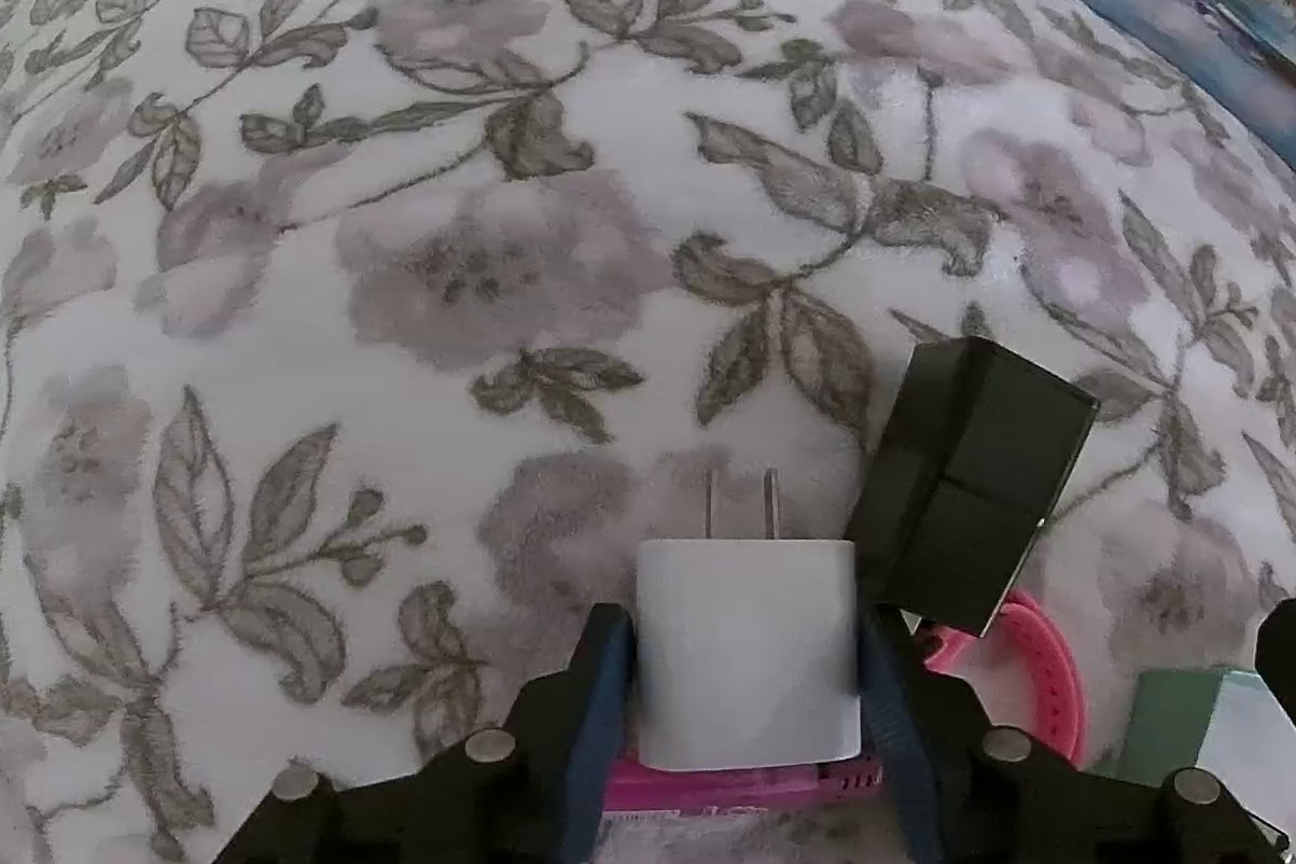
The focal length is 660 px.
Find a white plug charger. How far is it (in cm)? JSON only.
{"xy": [744, 628], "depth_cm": 11.3}
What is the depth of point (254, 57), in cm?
14.8
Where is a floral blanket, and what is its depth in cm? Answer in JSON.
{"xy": [398, 191], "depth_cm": 14.6}
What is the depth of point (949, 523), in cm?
11.6
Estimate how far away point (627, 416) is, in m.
0.15
